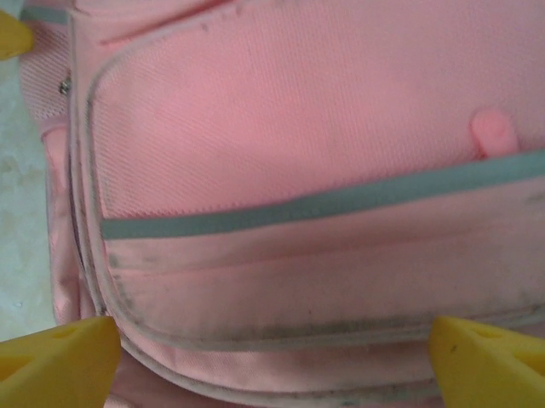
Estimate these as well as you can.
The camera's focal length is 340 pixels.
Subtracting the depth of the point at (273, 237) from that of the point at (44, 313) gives 3.6 inches.
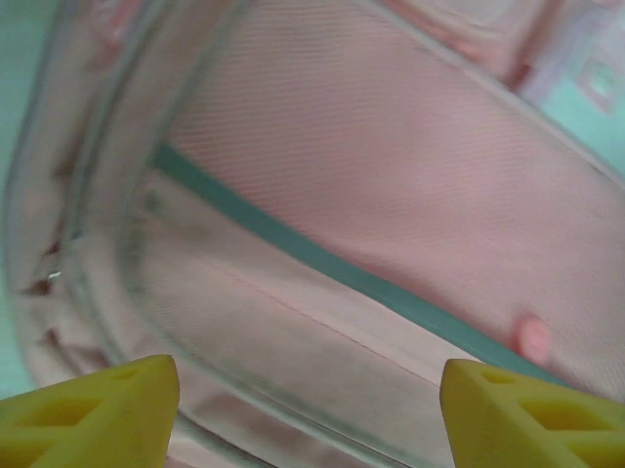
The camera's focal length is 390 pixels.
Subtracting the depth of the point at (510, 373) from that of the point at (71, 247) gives 2.4 inches.
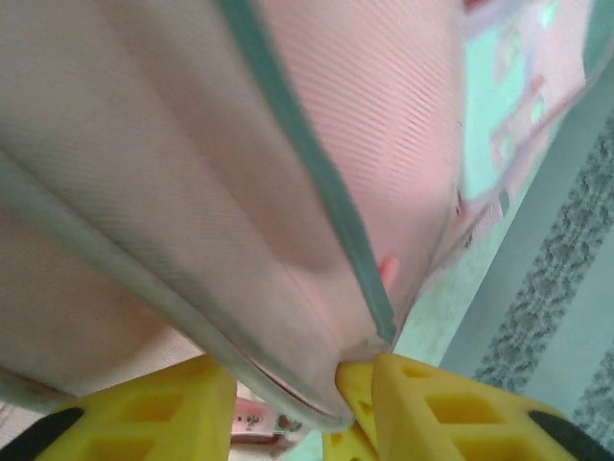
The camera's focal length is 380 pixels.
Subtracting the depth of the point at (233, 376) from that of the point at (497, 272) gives 21.2 inches.
